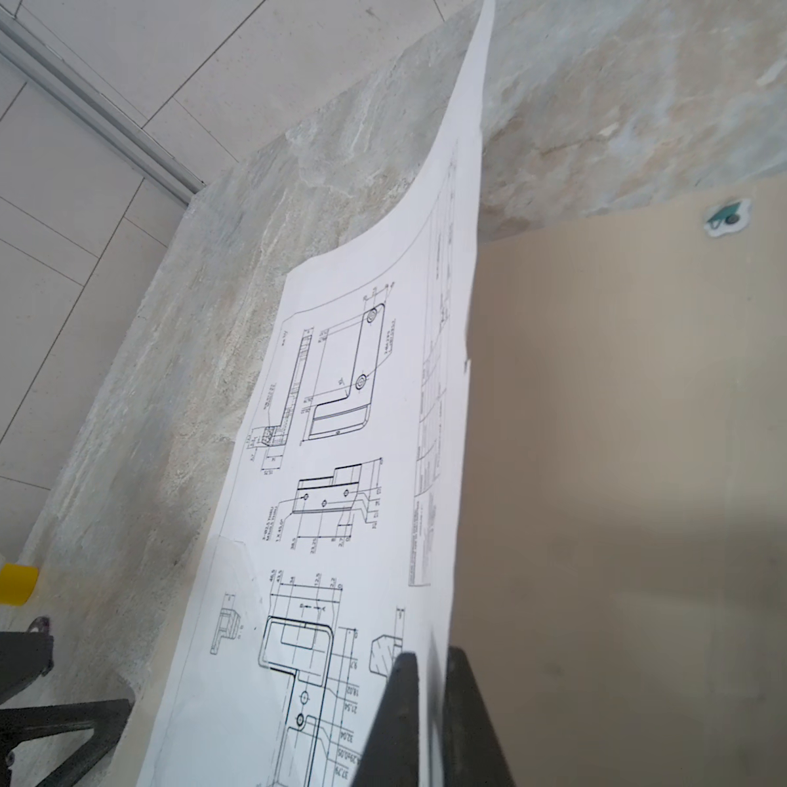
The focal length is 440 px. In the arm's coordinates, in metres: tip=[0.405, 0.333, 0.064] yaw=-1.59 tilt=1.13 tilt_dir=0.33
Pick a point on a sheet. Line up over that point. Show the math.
Sheet: pixel (341, 443)
Going straight down, the gripper lands at: (518, 676)
Offset right in the picture ≈ -0.071 m
Offset up in the picture ≈ 0.088 m
Picture right, in the arm's axes = (cos(yaw), sin(yaw)) = (cos(-1.59), sin(-1.59)) = (-0.019, -1.000)
Picture up, in the arm's axes = (-sin(yaw), cos(yaw)) = (1.000, -0.019)
Move = offset right × picture right + offset up × picture up = -0.071 × (-0.019, -1.000) + 0.088 × (1.000, -0.019) = (0.089, 0.069) m
New position = tip + move = (0.405, 0.333) + (0.089, 0.069) = (0.494, 0.402) m
Distance to move = √(0.089² + 0.069²) = 0.113 m
Lined up already (within 0.02 m)? 0.113 ≥ 0.02, so no
